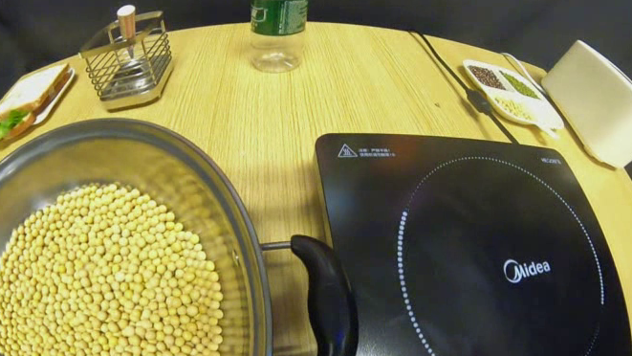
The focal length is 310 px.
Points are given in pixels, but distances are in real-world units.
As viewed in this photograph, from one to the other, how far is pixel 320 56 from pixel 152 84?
0.206m

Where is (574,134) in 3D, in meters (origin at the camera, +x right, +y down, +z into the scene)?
(0.417, -0.109, 0.368)

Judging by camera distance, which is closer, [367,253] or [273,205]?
[367,253]

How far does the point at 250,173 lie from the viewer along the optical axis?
0.232 metres

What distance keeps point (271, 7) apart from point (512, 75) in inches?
15.87

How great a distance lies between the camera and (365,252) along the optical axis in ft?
0.492

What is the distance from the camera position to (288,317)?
16.5 centimetres

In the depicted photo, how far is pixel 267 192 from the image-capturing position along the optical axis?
221 millimetres

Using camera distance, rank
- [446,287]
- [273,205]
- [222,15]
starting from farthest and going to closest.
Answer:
[222,15], [273,205], [446,287]

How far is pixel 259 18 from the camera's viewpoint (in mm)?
274

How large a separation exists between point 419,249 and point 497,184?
0.094 meters

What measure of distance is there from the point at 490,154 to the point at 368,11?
446 mm

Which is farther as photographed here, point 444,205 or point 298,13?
point 298,13

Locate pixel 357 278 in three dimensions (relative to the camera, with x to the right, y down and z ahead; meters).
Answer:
(0.020, 0.055, 0.140)

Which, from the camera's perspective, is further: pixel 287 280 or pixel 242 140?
pixel 242 140

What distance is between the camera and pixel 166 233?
17.7cm

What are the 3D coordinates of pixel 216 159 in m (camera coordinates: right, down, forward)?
(-0.080, -0.019, 0.238)

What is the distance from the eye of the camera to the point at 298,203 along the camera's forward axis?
0.711 feet

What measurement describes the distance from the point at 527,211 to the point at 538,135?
245 mm

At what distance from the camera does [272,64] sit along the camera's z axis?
32.3cm

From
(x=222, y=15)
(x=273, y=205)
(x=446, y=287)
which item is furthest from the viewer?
(x=222, y=15)

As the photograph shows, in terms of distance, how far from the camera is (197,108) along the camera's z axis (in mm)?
278

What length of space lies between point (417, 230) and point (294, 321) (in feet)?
0.311
